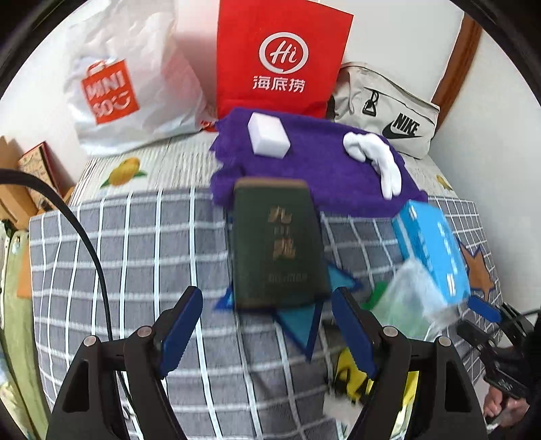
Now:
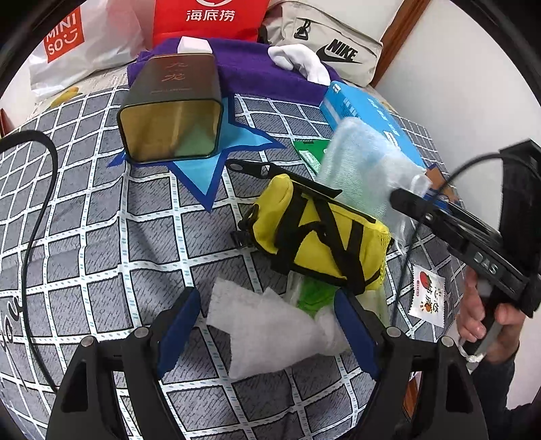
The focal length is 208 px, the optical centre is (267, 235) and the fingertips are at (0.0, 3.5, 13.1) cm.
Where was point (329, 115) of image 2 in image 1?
[400, 234]
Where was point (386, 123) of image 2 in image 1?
[450, 258]
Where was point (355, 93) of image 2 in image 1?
[427, 216]
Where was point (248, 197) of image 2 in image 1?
[336, 346]
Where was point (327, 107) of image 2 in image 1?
[400, 226]
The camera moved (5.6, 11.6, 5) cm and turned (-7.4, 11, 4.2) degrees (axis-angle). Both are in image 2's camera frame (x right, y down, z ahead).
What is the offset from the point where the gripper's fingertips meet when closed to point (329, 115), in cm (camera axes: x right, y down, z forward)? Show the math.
Match in image 1: (400, 234)
Lens distortion: too large to triangulate
Estimated depth ≈ 24.7 cm
Right of the camera ≈ 8.7 cm
Down from the camera ≈ -16.6 cm
From the fingertips = (right, down, depth) - fingertips = (8.7, -16.6, 24.7) - (0.0, 3.5, 13.1) = (8.7, -20.1, 11.6) cm
Would closing now pinch that exact spot? no
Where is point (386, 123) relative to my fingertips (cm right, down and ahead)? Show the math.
Match in image 1: (450, 258)
Lens distortion: too large to triangulate
Estimated depth ≈ 19.1 cm
Right of the camera ≈ 14.3 cm
Down from the camera ≈ -13.3 cm
From the fingertips = (right, down, depth) - fingertips = (14.3, -13.3, 19.1) - (0.0, 3.5, 13.1) = (14.3, -16.8, 6.0) cm
Would closing now pinch that exact spot? no
